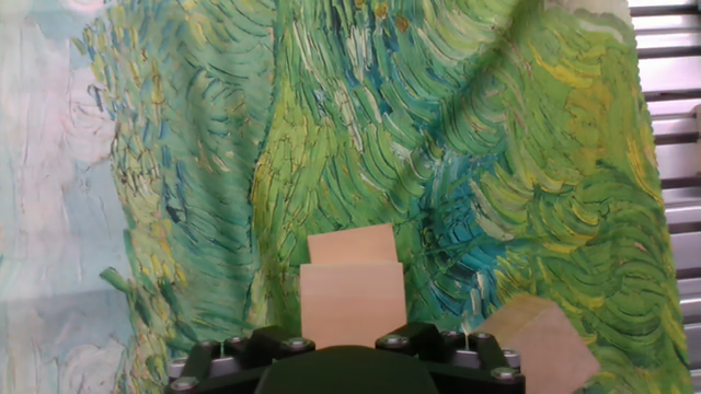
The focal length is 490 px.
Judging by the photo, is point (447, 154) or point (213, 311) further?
point (447, 154)

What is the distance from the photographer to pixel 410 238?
1.340 ft

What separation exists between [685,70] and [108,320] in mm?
537

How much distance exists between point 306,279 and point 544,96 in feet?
0.887

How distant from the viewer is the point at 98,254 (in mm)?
381

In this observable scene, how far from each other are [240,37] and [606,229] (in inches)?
13.81

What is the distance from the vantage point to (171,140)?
0.396 meters

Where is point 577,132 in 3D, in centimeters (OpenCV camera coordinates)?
(19.6, -5.2, 43.5)

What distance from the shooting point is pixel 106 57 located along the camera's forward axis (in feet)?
1.304

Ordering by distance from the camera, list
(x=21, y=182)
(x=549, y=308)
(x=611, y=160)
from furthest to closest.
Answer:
1. (x=611, y=160)
2. (x=21, y=182)
3. (x=549, y=308)

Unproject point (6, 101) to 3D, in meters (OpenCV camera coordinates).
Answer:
(-0.271, -0.071, 0.386)

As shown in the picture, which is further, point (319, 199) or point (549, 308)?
point (319, 199)

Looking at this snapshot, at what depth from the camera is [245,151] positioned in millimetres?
399

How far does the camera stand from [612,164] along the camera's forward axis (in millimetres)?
436

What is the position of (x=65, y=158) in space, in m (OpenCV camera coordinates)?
(-0.224, -0.027, 0.387)

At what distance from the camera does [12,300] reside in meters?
0.371

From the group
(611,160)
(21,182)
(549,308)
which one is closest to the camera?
(549,308)

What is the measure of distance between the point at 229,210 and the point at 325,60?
14.8cm

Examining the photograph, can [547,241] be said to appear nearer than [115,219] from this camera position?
No

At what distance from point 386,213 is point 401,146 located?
0.058 metres

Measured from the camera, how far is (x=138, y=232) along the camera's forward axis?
0.386 metres

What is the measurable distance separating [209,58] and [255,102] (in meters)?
0.050

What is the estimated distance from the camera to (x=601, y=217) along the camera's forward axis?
0.430m
